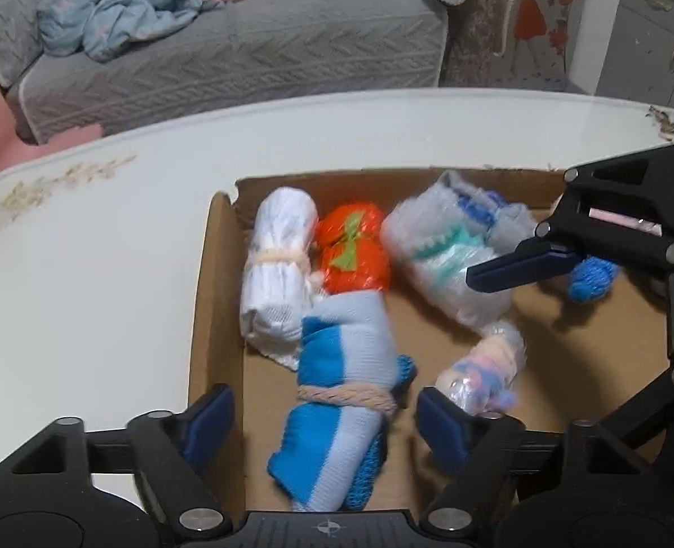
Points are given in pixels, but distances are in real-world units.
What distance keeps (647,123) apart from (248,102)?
0.861m

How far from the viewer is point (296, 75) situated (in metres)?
0.963

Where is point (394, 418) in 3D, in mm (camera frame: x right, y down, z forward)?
(27, 66, 189)

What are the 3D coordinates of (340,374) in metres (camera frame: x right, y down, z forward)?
(0.001, 0.039, 0.161)

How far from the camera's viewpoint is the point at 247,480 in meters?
0.172

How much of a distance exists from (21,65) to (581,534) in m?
1.276

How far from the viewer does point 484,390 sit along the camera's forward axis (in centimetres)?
16.7

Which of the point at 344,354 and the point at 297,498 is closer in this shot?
the point at 297,498

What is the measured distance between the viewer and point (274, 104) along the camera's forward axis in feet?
1.288

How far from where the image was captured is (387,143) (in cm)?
34.6

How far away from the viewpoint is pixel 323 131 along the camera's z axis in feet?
1.174

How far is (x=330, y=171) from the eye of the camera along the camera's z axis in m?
0.237

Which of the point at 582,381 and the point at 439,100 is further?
the point at 439,100

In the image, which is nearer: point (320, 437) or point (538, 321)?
point (320, 437)

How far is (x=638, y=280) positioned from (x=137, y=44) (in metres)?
1.040

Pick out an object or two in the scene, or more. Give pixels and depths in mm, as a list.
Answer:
- open cardboard box [583, 344]: 214 mm

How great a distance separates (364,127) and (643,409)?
32.1 cm

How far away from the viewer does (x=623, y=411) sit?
0.102 meters
